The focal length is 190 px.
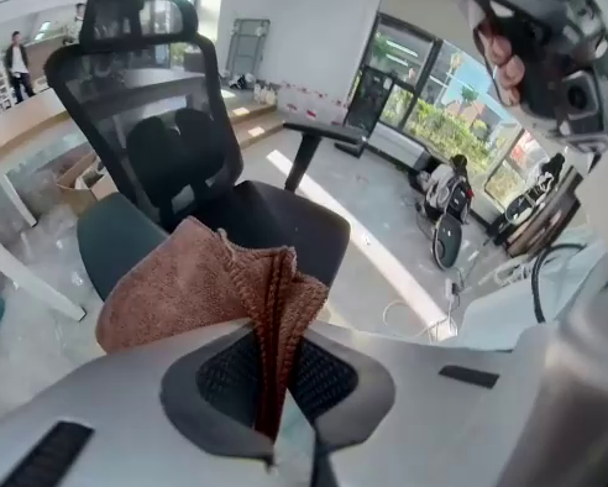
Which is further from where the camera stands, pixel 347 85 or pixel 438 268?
pixel 347 85

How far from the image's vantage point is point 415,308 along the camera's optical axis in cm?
121.7

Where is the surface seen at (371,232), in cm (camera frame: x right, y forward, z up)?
(55.0, 152.4, 8.1)

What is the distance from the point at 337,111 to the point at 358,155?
77.2 cm

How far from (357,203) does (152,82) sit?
167.6 centimetres

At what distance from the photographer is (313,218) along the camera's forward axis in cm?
63.0

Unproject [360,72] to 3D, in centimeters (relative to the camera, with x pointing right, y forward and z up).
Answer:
(91.5, 207.7, 239.9)

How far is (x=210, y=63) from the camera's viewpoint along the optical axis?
0.43 metres

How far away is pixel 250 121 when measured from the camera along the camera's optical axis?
1.98 metres

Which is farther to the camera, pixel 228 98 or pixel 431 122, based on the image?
pixel 431 122

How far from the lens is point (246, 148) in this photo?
173.7 cm

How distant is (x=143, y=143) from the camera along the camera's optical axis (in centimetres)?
34.4

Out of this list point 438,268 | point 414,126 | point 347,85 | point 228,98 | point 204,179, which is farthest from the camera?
point 414,126

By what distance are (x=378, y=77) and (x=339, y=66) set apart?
2.742ft

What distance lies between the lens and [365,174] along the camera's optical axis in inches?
84.01

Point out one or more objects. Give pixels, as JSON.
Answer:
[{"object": "reddish-brown cloth", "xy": [189, 288]}]

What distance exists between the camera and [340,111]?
7.848 feet

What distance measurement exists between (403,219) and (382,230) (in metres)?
0.42
